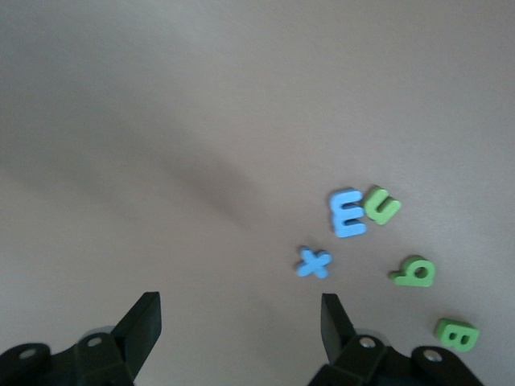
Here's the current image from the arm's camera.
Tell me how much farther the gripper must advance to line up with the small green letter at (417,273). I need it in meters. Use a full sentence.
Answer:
Measured along the approach axis, the fingertips are short of the small green letter at (417,273) by 0.099 m.
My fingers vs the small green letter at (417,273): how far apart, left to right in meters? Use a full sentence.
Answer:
Relative to the jaws, the side-to-side position of the small green letter at (417,273) is 0.144 m to the right.
